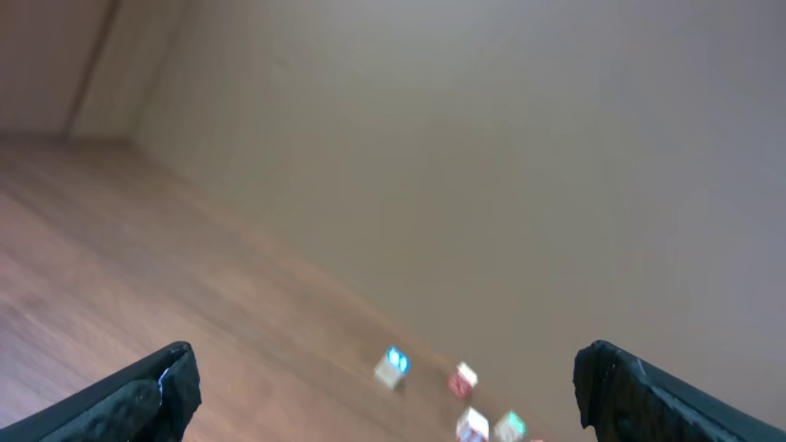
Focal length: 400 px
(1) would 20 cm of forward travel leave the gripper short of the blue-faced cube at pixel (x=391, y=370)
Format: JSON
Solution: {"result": true}
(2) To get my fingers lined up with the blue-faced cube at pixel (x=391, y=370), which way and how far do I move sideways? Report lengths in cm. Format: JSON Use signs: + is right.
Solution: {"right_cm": -0.5}
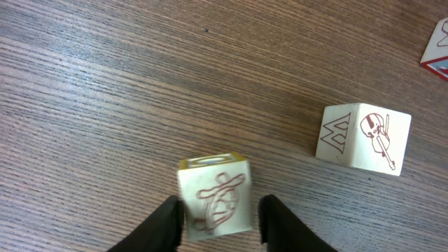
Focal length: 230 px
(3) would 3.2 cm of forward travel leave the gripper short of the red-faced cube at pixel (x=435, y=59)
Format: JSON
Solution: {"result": true}
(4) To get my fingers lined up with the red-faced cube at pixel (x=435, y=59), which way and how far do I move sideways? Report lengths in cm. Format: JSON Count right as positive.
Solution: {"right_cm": 12.8}
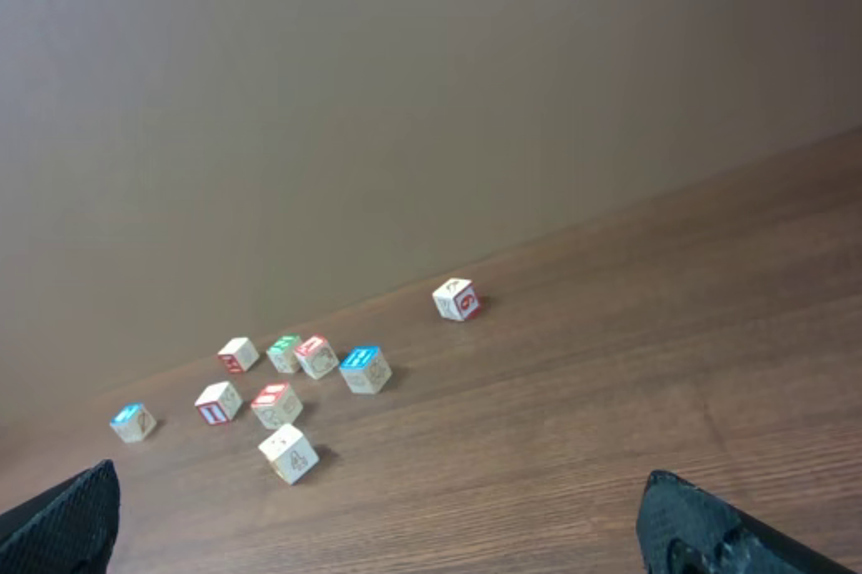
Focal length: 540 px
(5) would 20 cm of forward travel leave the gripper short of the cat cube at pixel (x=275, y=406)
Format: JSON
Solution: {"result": true}
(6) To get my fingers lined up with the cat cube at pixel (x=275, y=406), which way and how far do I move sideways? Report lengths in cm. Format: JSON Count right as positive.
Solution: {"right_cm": -9.5}
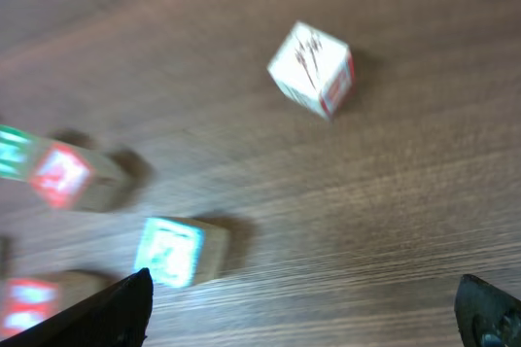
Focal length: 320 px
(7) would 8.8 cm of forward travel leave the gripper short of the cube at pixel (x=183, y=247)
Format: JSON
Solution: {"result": false}
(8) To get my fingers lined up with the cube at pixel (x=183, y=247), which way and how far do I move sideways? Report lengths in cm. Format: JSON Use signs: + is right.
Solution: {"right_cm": -6.0}
